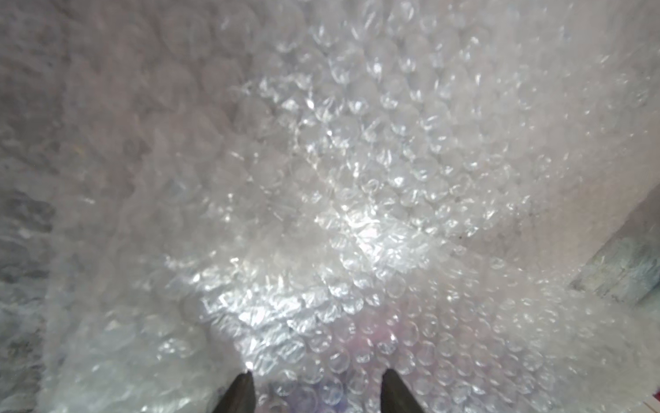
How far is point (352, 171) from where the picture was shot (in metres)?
0.099

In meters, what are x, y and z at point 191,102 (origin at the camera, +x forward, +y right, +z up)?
(0.070, -0.033, 0.023)

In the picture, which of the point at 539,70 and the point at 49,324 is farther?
the point at 539,70

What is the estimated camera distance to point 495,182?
135mm

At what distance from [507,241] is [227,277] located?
0.148 meters

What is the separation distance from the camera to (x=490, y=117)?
4.51 inches

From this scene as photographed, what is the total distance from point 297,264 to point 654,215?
0.300 meters

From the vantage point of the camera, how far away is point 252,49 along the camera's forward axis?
0.230ft

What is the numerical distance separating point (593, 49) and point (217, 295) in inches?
6.43

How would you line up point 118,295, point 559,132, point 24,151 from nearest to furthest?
point 24,151
point 118,295
point 559,132

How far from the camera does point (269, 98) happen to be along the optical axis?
77 millimetres

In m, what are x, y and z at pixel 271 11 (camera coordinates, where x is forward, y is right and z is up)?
(0.068, -0.014, 0.041)

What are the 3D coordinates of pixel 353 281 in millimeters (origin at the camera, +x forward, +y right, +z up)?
(122, 9, -29)

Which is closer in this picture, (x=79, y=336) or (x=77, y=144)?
(x=77, y=144)

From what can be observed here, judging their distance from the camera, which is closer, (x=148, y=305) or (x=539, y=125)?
(x=148, y=305)

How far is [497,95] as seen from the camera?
0.110 m

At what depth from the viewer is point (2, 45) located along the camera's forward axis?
5.2cm

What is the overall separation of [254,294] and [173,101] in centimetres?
6.4

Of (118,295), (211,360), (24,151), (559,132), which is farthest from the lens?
(559,132)

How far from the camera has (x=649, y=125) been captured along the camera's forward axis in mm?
167

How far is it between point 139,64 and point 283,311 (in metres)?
0.086

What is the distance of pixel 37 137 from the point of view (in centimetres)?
6.0

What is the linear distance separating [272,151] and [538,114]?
11.0 cm
